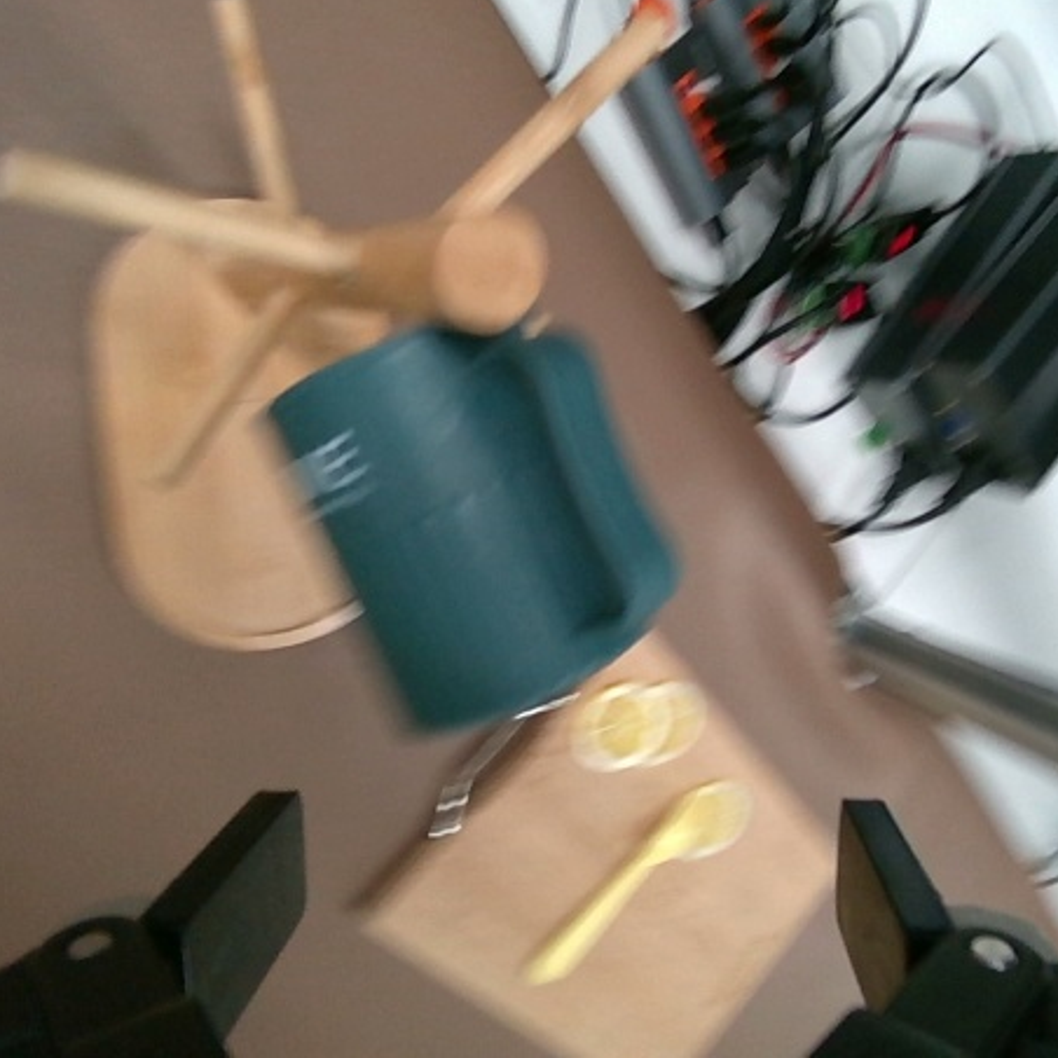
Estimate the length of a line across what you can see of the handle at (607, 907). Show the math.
True span ≈ 10.8 cm
Endpoints: (532, 983), (651, 864)
Span in pixels = √((651 - 532)² + (983 - 864)²) = 168 px
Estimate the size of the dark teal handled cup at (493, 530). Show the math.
True span ≈ 9.7 cm
Endpoints: (405, 332), (565, 692)
Span in pixels = √((565 - 405)² + (692 - 332)²) = 394 px
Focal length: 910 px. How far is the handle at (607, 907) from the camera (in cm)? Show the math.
Distance from the camera = focal length · true span / span in pixels = 910 · 10.8 / 168 = 58.5 cm
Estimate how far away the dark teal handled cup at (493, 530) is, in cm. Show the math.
Distance from the camera = focal length · true span / span in pixels = 910 · 9.7 / 394 = 22.4 cm
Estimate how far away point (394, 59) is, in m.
0.44
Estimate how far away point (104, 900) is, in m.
0.45
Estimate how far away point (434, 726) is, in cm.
24.1
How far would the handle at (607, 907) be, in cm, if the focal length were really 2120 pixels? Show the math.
Distance from the camera = focal length · true span / span in pixels = 2120 · 10.8 / 168 = 136.3 cm
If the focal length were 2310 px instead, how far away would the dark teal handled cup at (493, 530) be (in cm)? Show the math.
Distance from the camera = focal length · true span / span in pixels = 2310 · 9.7 / 394 = 56.9 cm
